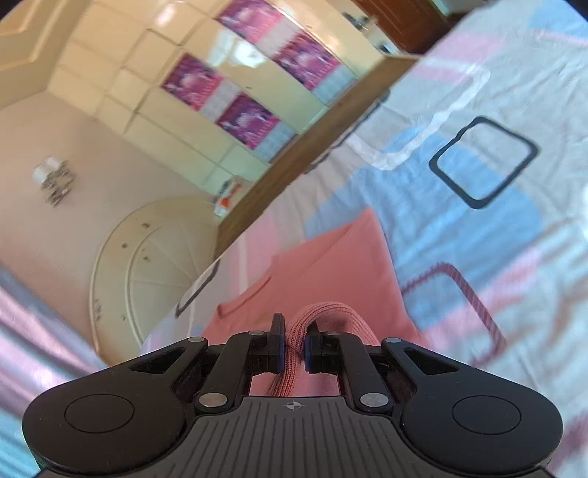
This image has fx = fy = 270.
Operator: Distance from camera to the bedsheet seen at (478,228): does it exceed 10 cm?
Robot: Yes.
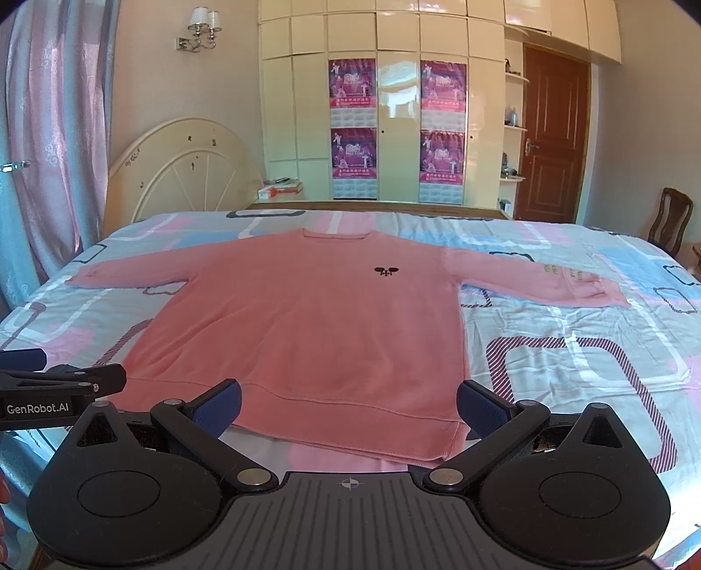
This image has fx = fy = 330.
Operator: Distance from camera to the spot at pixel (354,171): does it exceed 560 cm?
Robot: No.
